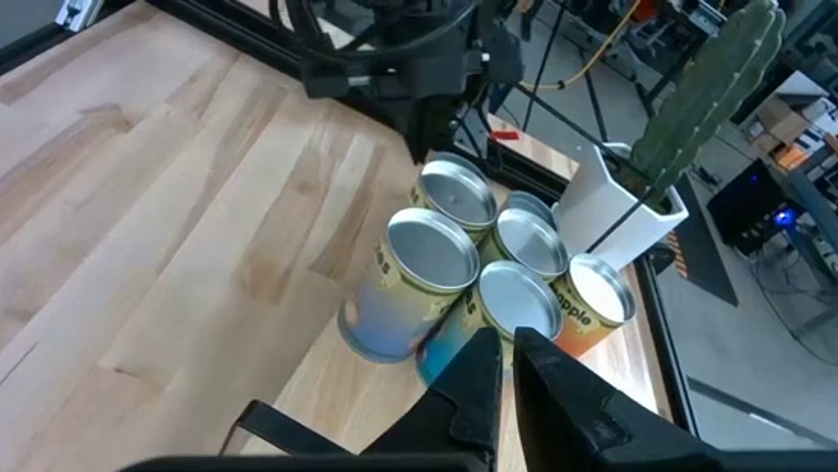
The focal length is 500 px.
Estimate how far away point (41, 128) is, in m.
0.388
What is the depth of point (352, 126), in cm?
59.8
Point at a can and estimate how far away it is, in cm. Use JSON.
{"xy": [422, 267], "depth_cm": 30.6}
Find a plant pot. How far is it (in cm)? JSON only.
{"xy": [595, 204], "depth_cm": 56.8}
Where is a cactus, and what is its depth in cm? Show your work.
Pixel: (723, 75)
Opposite edges: (680, 79), (728, 116)
Apparent span = √((728 − 680)² + (116 − 79)²) = 61 px
Actual span ≈ 6.1 cm
Distance from the camera = focal length × actual span / apparent span = 500 × 6.1 / 61 = 50.0 cm
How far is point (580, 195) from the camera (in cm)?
58.8
